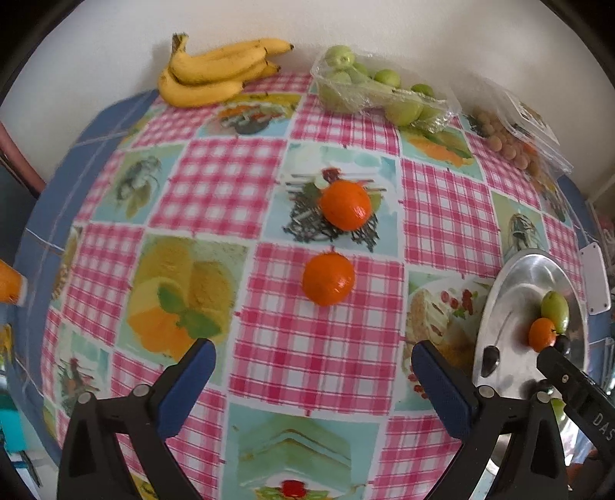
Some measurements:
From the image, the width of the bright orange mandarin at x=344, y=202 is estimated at 0.04 m.
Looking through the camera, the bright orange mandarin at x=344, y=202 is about 0.17 m away.
